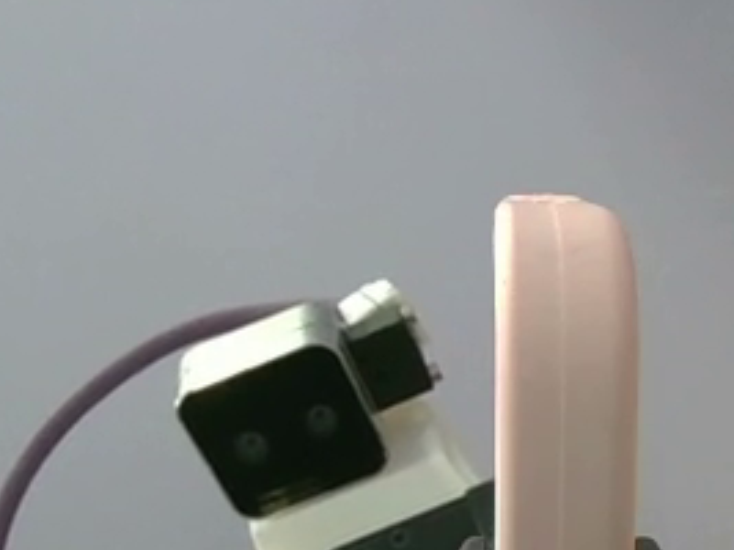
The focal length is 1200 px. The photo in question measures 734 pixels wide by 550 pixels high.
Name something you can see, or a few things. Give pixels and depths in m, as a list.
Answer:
- case (567, 372): 0.104 m

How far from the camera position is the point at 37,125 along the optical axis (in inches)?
30.28

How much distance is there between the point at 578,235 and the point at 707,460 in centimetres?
66.8

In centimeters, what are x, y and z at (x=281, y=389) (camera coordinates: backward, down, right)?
(-29.2, 2.8, -2.0)

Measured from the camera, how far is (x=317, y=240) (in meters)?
0.755

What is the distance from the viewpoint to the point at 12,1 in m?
0.770

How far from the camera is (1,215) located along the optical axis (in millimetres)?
771

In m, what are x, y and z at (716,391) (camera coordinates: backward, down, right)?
(-0.734, 0.072, 0.221)

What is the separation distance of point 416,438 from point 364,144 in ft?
1.529

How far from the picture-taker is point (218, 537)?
29.88 inches

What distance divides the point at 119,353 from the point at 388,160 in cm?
20.2

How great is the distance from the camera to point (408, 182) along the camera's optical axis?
0.750 m

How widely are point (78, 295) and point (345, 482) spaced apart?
1.624ft

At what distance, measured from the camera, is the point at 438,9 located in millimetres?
749

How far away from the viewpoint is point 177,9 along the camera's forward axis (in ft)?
2.499
